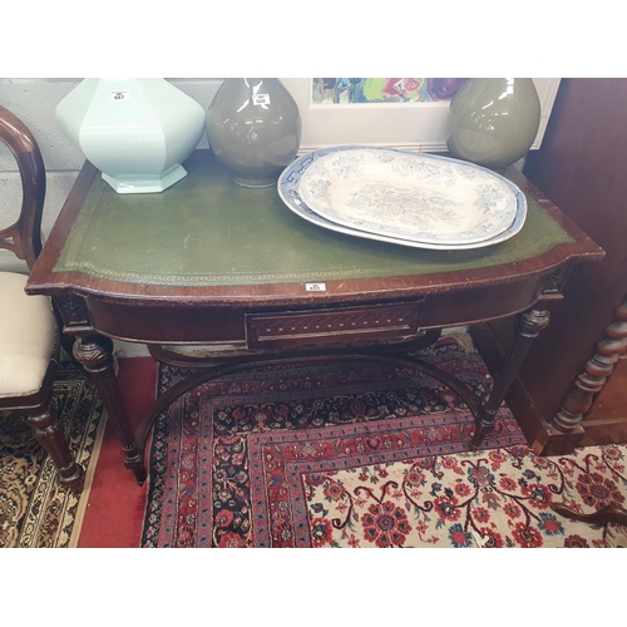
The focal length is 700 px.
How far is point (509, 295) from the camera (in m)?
1.329
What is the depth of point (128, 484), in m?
1.689
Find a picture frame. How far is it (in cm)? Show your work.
Location: (390, 121)
Edge pixels: (302, 123), (548, 115)
Span in the image = √((548 - 302)² + (123 - 115)²) = 246 px
True span ≈ 56.3 cm
Depth = focal length × true span / span in the image = 700 × 56.3 / 246 = 160.2 cm
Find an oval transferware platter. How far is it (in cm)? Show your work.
Location: (404, 196)
Edge pixels: (279, 181), (524, 213)
Span in the image = √((524 - 279)² + (213 - 181)²) = 247 px
True span ≈ 49.3 cm
Depth = focal length × true span / span in the image = 700 × 49.3 / 247 = 139.7 cm
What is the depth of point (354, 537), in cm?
160.3
